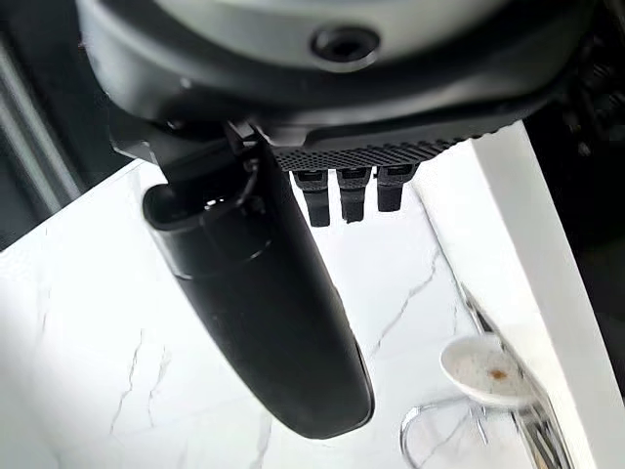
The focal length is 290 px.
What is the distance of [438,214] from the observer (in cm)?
63.3

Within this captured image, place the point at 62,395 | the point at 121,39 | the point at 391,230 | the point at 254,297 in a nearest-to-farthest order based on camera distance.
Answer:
the point at 121,39, the point at 254,297, the point at 391,230, the point at 62,395

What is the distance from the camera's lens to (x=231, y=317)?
65 millimetres

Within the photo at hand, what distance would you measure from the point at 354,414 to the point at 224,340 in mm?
45

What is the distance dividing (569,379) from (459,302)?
18.67 inches

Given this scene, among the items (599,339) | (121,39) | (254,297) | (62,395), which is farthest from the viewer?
(62,395)

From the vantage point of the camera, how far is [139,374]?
3.119ft

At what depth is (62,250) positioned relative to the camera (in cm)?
92.0

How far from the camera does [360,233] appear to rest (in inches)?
30.75

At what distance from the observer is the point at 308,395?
0.251ft

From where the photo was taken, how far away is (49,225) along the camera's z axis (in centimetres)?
91.1

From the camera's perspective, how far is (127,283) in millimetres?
900

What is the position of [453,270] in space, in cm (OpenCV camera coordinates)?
(35.0, 6.6, 73.1)

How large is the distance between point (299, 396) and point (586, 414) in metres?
0.367

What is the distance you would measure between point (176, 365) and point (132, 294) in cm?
25.8

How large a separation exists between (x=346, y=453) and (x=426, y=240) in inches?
26.46

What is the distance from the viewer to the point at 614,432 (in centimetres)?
24.4

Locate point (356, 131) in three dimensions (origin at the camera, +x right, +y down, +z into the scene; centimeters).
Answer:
(0.9, -2.1, 5.6)

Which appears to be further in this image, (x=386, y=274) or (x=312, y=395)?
(x=386, y=274)

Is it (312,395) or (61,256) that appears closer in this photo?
(312,395)

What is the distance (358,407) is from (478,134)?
0.077 meters

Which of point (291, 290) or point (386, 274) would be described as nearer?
point (291, 290)

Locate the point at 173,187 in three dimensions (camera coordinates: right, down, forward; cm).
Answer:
(-2.8, -1.1, 6.0)
